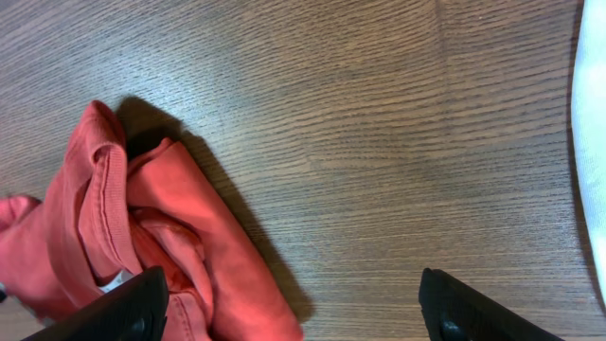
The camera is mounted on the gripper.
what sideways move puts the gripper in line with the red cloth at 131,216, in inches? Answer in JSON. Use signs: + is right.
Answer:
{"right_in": -4.0}
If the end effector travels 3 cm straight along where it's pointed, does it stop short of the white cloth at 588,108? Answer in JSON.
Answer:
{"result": true}
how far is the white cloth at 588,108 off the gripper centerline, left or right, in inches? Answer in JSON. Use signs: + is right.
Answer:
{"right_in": 5.0}
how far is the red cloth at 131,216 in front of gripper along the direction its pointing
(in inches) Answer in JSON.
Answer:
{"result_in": 3.2}
